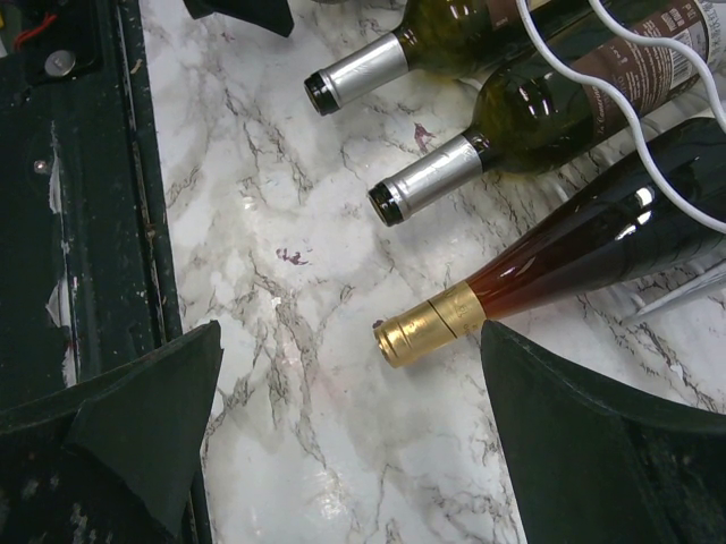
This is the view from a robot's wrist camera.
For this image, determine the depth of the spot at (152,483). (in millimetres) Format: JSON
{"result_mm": 101}
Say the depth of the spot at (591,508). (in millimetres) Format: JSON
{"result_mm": 75}
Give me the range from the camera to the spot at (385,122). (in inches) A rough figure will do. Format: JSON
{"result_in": 14}
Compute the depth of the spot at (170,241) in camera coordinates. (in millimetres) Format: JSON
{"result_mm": 344}
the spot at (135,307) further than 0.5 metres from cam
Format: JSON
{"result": false}
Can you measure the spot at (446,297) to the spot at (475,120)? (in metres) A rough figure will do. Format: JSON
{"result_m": 0.11}
